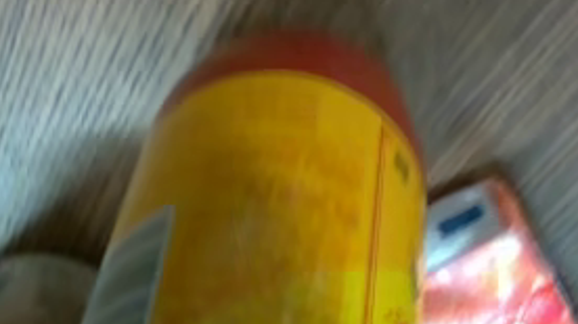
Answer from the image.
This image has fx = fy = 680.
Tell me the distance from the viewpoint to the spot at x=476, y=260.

0.168 metres

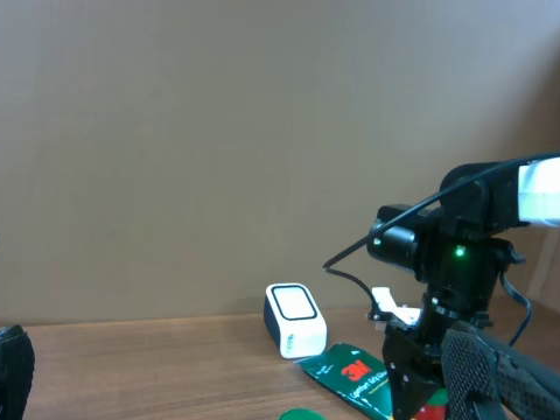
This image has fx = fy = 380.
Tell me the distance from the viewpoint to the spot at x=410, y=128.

0.795 metres

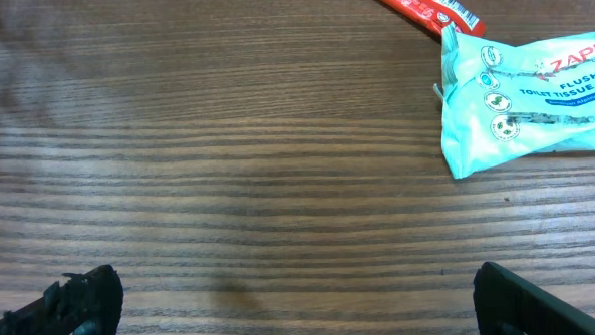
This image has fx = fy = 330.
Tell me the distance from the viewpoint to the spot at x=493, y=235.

0.177 metres

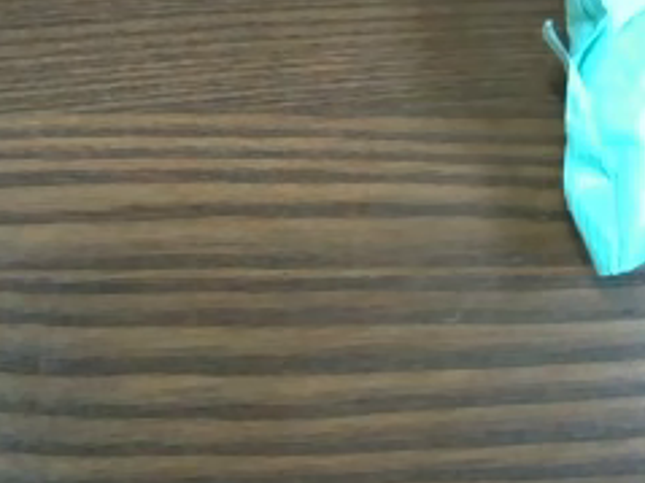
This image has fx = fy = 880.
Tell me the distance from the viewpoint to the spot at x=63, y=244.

0.171 metres

